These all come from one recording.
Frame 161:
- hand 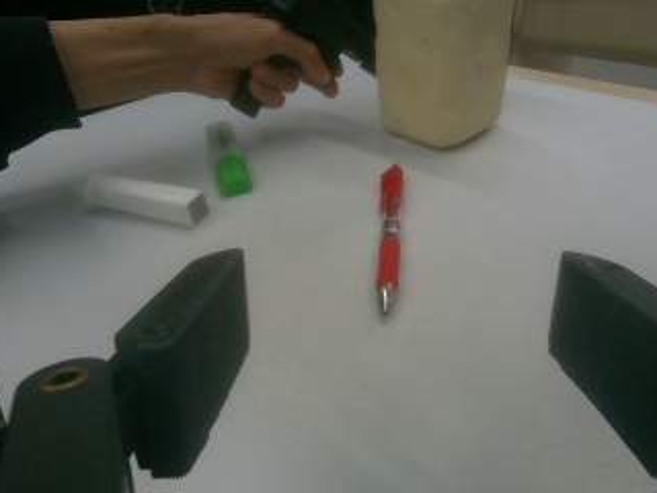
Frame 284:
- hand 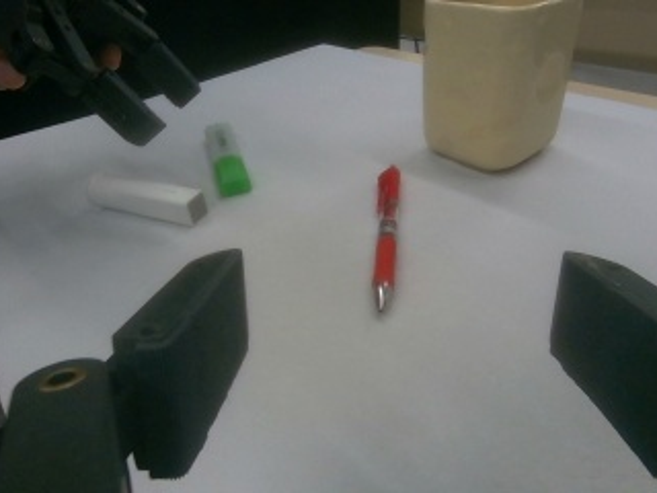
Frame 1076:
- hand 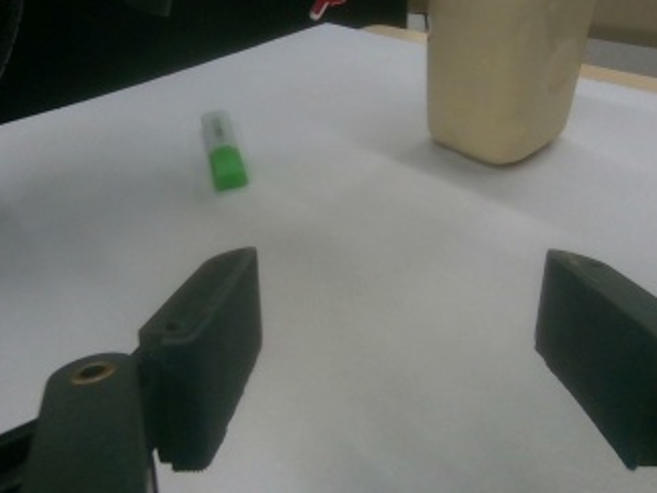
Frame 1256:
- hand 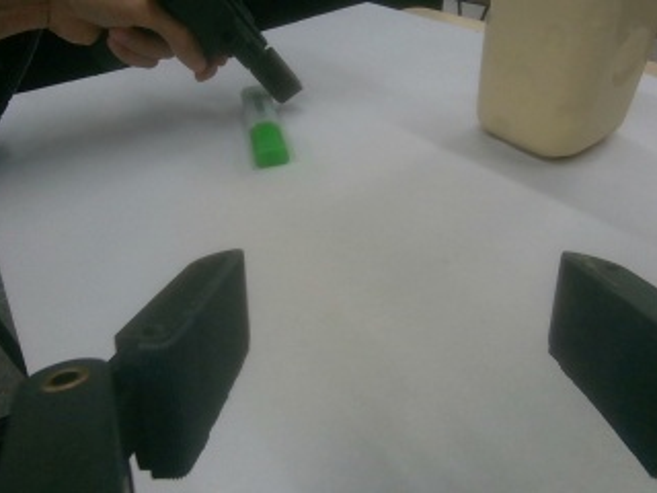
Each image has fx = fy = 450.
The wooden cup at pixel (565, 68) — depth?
24.6 cm

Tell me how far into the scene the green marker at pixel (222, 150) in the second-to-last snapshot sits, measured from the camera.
34.1 cm

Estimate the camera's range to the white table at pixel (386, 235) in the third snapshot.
26.6 cm

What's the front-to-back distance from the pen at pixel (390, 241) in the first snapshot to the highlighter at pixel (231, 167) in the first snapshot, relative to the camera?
9.0 cm

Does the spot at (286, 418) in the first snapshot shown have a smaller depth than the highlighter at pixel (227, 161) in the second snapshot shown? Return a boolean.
true

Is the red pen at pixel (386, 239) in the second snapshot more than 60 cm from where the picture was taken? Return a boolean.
false

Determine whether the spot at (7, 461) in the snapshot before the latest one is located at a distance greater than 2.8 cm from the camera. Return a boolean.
true

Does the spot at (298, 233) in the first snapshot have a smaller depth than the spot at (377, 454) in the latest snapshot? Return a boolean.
false

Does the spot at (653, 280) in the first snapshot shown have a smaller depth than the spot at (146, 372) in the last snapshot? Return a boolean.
false

